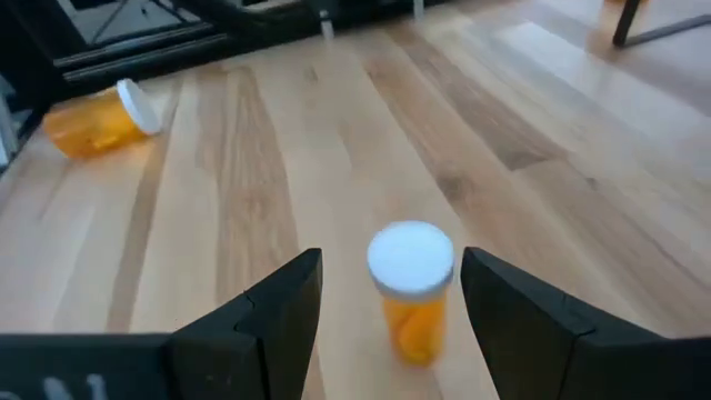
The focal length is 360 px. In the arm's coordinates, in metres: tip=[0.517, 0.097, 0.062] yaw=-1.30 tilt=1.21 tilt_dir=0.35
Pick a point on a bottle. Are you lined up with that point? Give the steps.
Bottle: pixel (411, 291)
Where the gripper would land if it went straight down: (394, 262)
Offset right in the picture ≈ 0.003 m
Offset up in the picture ≈ -0.010 m
Picture right, in the arm's axes = (cos(yaw), sin(yaw)) = (cos(-1.30), sin(-1.30)) = (0.267, -0.964)
Picture up, in the arm's axes = (-sin(yaw), cos(yaw)) = (0.964, 0.267)
Move = offset right · picture right + offset up · picture up = 0.003 · (0.267, -0.964) + (-0.010) · (0.964, 0.267) = (-0.009, -0.006) m
Goal = tip + move = (0.517, 0.097) + (-0.009, -0.006) = (0.508, 0.091) m
Distance to move = √((-0.009)² + (-0.006)²) = 0.011 m
Lined up (within 0.02 m)? 0.011 < 0.02, so yes
